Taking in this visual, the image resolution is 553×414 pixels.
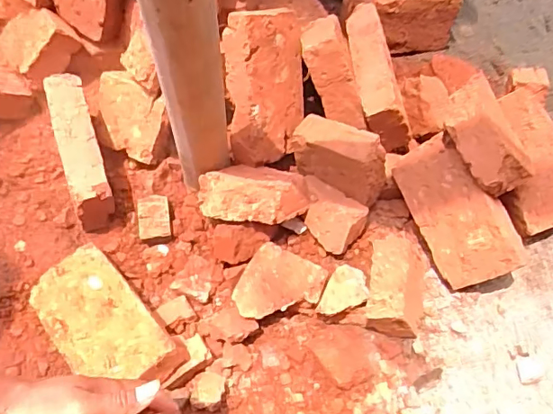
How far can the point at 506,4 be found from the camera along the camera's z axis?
0.99 m

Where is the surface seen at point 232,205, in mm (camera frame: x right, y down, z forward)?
(-55, -2, 640)

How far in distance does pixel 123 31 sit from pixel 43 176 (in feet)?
0.82

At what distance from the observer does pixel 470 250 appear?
0.65m

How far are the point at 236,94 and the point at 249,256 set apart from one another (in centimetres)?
21.3

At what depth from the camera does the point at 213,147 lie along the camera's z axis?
0.63 metres

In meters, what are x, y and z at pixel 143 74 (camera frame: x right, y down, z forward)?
(-0.172, -0.172, 0.655)

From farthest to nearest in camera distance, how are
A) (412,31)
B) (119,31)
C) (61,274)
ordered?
(412,31) > (119,31) > (61,274)

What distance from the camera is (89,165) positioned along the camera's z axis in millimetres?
646

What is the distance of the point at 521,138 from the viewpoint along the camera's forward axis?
71.3cm

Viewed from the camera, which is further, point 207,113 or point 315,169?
point 315,169

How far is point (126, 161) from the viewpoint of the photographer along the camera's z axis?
749 millimetres

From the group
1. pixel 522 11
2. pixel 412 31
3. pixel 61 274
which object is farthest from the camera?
pixel 522 11

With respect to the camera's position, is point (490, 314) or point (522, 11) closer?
point (490, 314)

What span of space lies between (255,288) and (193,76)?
0.28 metres

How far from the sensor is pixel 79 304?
60.1 centimetres

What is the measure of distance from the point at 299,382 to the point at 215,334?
0.12 meters

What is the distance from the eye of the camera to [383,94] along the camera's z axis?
674 millimetres

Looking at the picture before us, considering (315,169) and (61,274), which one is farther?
(315,169)

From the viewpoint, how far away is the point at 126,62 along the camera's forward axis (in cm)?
68.7

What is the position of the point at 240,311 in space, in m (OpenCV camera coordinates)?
(-0.045, 0.129, 0.623)

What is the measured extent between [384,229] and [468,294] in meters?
0.14

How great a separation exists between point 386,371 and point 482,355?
0.13 meters
